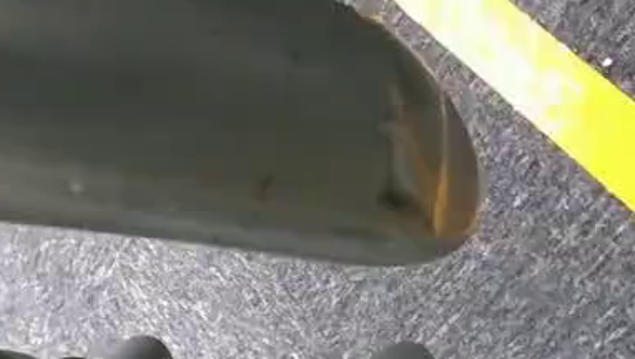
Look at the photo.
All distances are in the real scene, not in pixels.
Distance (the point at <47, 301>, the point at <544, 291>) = 721 millimeters
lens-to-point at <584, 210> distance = 570 millimeters
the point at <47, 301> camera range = 1013 millimeters
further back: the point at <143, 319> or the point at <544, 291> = the point at <143, 319>
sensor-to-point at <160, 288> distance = 864 millimeters
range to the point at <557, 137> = 580 millimeters
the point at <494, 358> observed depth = 619 millimeters
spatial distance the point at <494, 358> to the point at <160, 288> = 422 millimeters
